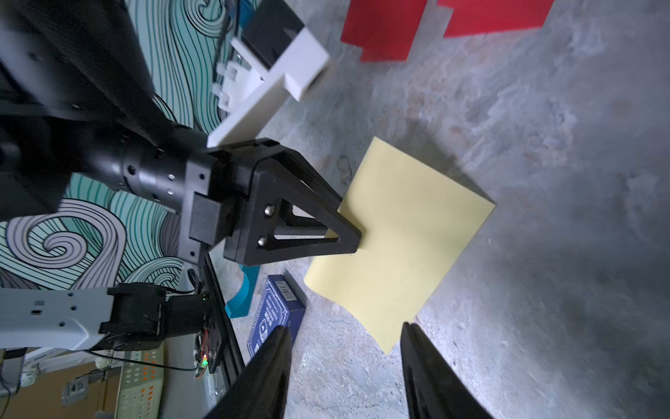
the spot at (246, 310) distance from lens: 333 mm.
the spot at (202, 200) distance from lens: 136 mm.
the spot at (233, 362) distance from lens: 346 mm.
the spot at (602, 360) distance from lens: 95 mm.
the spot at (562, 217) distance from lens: 108 mm.
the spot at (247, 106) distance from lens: 148 mm.
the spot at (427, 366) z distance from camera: 74 mm.
